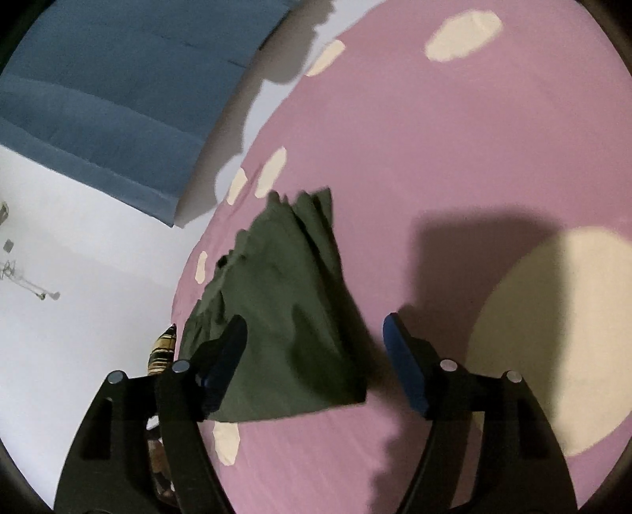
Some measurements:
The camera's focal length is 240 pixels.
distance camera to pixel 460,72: 12.2 cm.
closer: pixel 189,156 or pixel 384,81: Pixel 384,81.
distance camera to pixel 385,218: 15.7 cm.
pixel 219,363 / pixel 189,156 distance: 74.8 cm.
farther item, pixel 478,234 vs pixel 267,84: Pixel 267,84.
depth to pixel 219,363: 7.9 cm.
